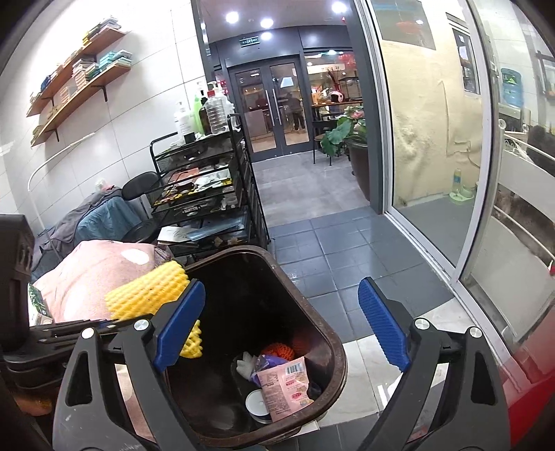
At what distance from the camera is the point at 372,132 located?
125.0cm

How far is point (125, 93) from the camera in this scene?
0.91 meters

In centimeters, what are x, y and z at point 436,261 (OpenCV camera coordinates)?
(88.2, 20.9, 97.2)

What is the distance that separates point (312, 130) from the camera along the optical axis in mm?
3896

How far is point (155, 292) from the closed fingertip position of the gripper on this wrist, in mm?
122

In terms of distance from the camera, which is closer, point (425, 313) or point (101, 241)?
point (101, 241)

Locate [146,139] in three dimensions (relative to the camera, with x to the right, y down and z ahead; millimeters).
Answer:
(-864, -545, 1095)

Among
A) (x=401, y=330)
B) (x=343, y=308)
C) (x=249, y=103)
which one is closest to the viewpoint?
(x=401, y=330)

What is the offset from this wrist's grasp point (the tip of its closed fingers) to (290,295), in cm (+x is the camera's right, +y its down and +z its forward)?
(1.0, 5.7, 14.3)

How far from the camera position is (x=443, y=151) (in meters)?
1.25

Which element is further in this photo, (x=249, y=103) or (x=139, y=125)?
(x=249, y=103)

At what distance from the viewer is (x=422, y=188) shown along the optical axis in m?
1.39

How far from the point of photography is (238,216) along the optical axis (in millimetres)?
844

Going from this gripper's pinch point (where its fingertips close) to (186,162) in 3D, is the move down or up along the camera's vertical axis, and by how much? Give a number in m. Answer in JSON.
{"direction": "up", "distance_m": 0.272}

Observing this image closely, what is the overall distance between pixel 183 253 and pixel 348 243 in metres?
1.02

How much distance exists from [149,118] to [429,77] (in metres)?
1.92

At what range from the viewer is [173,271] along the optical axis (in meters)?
0.18

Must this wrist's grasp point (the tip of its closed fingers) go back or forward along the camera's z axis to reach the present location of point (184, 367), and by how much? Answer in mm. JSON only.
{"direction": "forward", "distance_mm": 112}

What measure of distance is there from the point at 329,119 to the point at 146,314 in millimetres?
4178

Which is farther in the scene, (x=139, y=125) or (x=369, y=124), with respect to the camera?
(x=369, y=124)

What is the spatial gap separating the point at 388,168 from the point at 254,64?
365.0 centimetres

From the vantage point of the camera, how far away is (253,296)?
1.341 feet

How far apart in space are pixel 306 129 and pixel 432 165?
3.15 metres

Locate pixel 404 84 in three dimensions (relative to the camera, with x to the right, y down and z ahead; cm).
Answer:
(80.7, -91.7, 100.1)

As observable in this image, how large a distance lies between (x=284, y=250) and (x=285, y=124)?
3342 millimetres

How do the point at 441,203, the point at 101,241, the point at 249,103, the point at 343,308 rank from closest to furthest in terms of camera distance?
the point at 101,241
the point at 343,308
the point at 441,203
the point at 249,103

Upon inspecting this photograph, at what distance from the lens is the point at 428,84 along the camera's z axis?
988 mm
